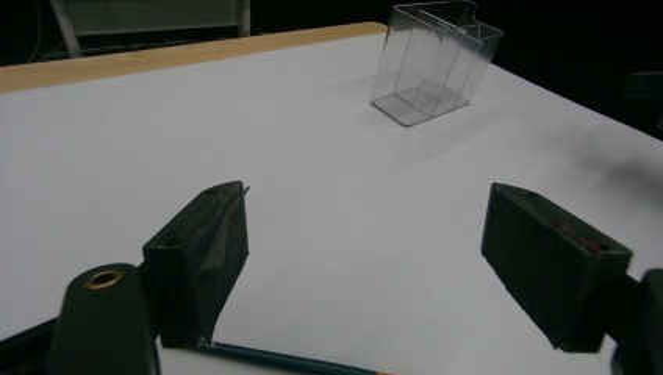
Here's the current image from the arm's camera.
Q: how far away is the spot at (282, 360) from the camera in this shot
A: Around 0.170 m.
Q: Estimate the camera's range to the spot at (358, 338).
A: I'd estimate 0.187 m.
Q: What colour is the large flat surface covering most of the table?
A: White or light grey
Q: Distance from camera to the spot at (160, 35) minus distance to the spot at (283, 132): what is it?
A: That's about 1.419 m.
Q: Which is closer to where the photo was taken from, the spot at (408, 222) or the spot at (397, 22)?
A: It looks like the spot at (408, 222) is nearer.
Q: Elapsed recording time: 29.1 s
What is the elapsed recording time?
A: 29.1 seconds
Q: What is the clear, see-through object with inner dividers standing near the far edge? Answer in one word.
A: Organizer
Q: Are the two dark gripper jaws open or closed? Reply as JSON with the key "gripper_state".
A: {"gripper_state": "open"}
